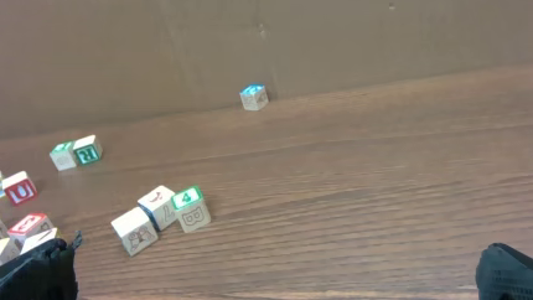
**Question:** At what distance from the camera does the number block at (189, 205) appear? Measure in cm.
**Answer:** Approximately 39.5 centimeters.

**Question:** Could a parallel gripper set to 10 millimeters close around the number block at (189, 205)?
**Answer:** no

